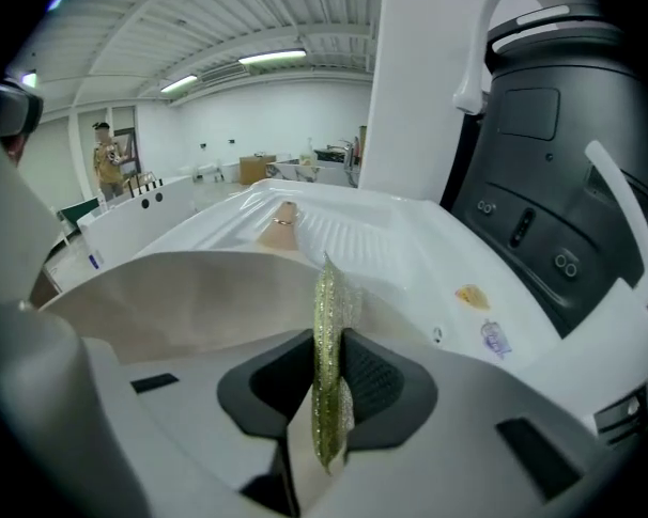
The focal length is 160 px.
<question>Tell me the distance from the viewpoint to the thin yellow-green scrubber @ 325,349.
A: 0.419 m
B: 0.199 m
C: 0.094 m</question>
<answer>C</answer>
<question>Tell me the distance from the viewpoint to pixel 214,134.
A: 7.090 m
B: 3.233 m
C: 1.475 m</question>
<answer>B</answer>
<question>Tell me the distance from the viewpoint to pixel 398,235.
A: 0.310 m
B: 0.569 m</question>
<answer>A</answer>
